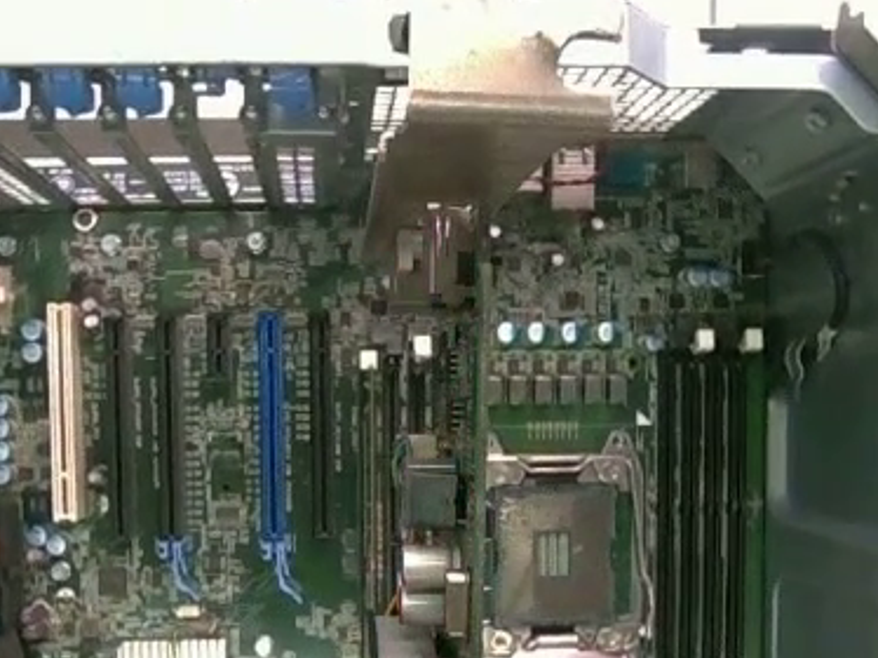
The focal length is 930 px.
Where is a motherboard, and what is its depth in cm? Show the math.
Position in the image: (221, 386)
Edge pixels: (18, 506), (760, 478)
Size in the image = √((760 - 18)² + (506 - 478)²) = 743 px
Actual size ≈ 30.7 cm
Depth = focal length · actual size / size in the image = 930 · 30.7 / 743 = 38.4 cm
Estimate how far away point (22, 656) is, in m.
0.378
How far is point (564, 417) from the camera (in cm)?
38.3
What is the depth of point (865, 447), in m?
0.315
